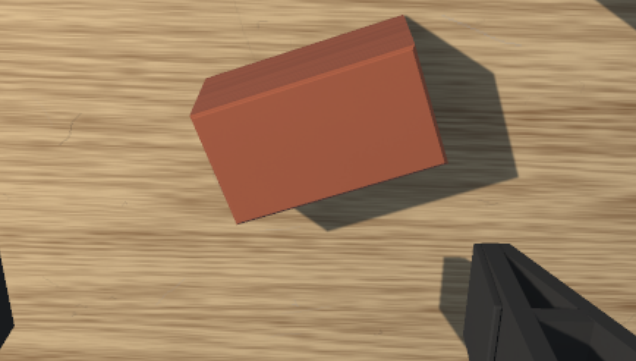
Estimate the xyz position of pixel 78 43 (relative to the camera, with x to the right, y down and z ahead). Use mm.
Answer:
(-67, -38, 212)

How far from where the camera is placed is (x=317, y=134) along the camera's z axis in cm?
19.1

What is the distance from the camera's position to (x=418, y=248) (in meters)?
0.241

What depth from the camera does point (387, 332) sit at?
0.255 meters

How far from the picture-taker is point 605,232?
23.8 cm

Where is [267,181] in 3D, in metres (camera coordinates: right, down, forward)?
(-0.013, 0.000, 0.197)

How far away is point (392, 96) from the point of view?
0.610 ft

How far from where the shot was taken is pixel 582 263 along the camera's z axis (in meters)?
0.243

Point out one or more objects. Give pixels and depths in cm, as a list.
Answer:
- block (318,121): 18.9 cm

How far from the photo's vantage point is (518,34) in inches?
8.28

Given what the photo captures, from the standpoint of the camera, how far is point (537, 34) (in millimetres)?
210
